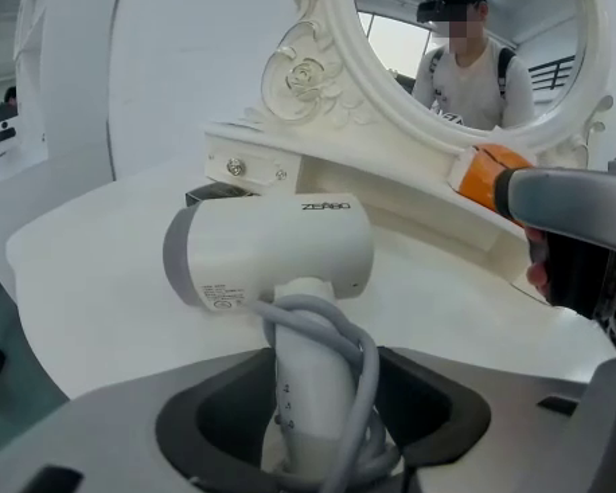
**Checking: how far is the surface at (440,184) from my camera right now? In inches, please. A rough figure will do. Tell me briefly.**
The camera is separated from the surface at (440,184) by 10 inches.

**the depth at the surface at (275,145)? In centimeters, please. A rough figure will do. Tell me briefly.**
The depth of the surface at (275,145) is 26 centimeters.

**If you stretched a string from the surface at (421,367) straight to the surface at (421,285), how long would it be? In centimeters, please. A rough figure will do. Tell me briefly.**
Going straight from the surface at (421,367) to the surface at (421,285) covers 19 centimeters.

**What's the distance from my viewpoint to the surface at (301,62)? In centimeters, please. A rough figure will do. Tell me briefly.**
Seen from the camera, the surface at (301,62) lies at a depth of 28 centimeters.

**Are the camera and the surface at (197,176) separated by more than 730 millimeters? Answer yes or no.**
no

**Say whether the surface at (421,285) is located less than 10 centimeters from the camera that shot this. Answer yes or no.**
no

